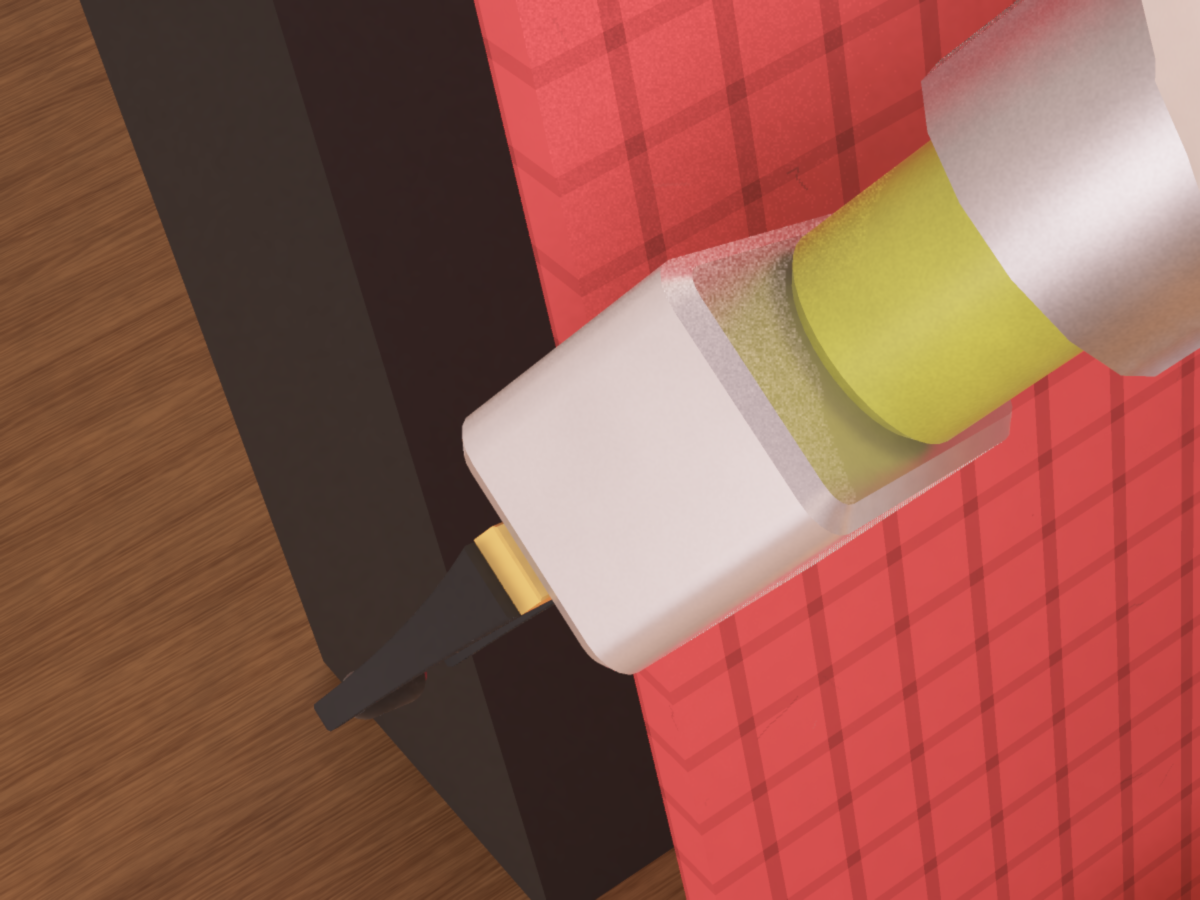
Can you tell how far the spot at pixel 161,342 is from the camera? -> 98.1 in
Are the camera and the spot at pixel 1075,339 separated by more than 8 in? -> yes
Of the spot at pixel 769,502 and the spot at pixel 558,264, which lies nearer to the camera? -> the spot at pixel 769,502
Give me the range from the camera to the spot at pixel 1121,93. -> 14.1 in
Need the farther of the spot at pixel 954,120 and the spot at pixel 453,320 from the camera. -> the spot at pixel 453,320
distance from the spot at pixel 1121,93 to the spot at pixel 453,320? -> 43.0 in
